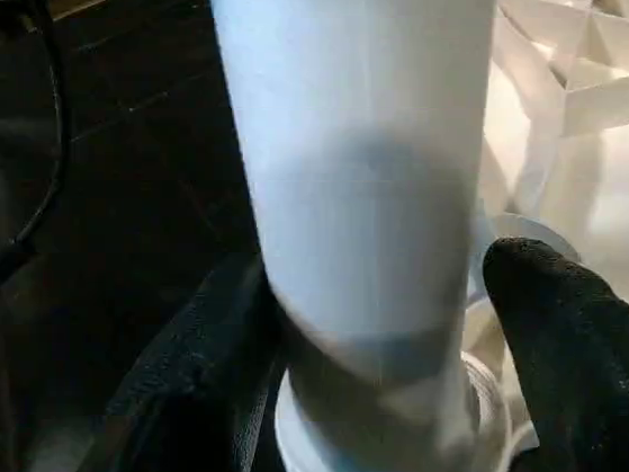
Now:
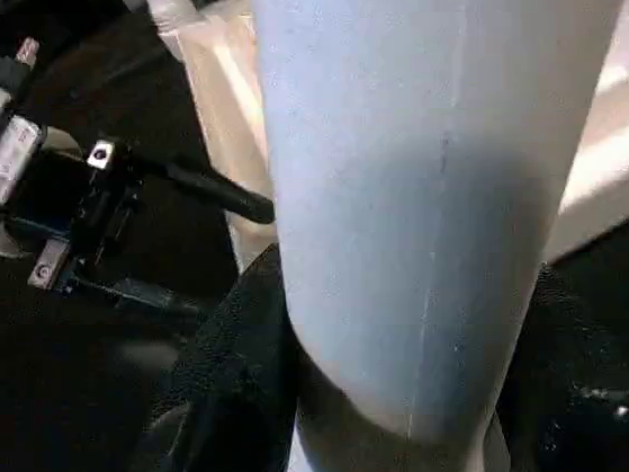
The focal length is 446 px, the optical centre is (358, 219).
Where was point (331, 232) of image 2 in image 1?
moved
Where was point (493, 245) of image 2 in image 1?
moved
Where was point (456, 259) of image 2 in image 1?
moved
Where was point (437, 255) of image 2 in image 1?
moved
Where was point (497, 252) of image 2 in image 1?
moved
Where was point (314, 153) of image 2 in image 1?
moved
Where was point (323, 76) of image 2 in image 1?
moved
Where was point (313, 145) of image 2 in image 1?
moved
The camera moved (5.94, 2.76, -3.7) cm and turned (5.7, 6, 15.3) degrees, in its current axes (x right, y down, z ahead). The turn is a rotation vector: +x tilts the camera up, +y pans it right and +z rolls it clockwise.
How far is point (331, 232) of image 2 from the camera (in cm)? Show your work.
Same point in image 1: it moved, so can't triangulate
Depth ≈ 6.3 cm
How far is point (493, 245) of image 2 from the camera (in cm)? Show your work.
Same point in image 1: it moved, so can't triangulate
Depth ≈ 6.1 cm
